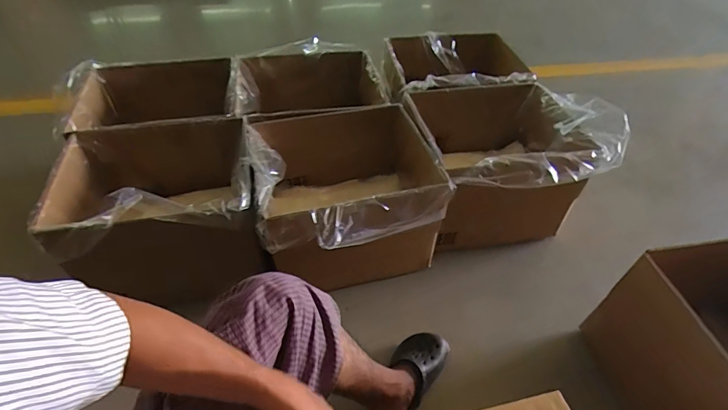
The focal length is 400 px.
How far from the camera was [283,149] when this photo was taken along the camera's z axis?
1.06 m

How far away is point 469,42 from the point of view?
1231mm

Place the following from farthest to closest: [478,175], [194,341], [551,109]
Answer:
[551,109] → [478,175] → [194,341]

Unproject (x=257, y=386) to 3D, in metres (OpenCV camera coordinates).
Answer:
(-0.112, 0.190, 0.420)

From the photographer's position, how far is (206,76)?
1104 millimetres

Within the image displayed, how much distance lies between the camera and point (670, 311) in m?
0.72

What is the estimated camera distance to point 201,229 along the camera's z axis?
30.55 inches

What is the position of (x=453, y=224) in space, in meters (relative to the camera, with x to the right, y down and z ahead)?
(0.223, 0.049, 1.002)

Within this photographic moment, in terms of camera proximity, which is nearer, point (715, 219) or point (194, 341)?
point (194, 341)

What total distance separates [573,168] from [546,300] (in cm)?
33.6

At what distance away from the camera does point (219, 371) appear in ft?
1.32

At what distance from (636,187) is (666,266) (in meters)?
0.58

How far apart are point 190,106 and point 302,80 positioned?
332 millimetres

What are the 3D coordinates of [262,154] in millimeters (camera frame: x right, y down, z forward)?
(-223, -111, 883)

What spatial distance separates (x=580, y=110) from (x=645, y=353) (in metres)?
0.53

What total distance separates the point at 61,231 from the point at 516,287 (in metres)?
1.01

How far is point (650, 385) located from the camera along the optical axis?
0.77 m

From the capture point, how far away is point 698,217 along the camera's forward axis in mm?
1140

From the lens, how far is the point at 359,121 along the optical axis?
1031mm

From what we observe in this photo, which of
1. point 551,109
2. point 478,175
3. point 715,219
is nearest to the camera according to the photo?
point 478,175

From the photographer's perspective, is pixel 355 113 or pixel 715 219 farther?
pixel 715 219

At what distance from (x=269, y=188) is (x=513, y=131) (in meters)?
0.77

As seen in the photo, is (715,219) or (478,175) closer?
(478,175)
